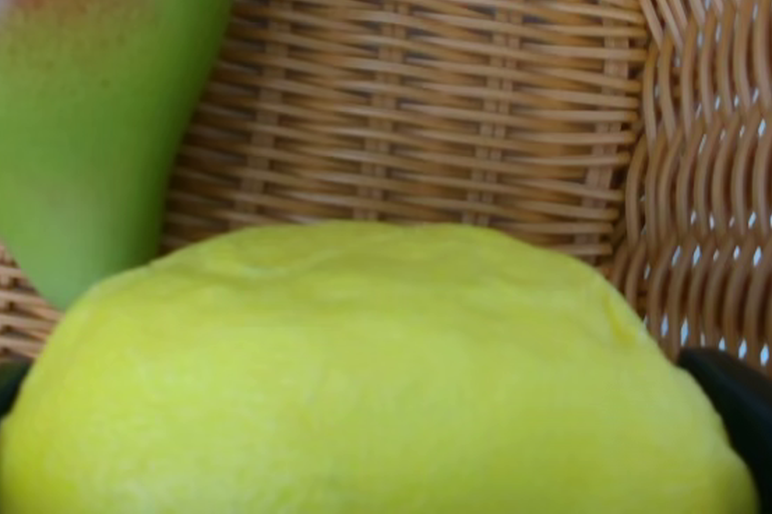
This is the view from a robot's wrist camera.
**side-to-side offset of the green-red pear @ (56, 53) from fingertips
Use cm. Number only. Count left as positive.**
4.6

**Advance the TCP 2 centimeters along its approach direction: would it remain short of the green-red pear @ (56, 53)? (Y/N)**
Y

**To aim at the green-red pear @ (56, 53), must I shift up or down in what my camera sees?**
up

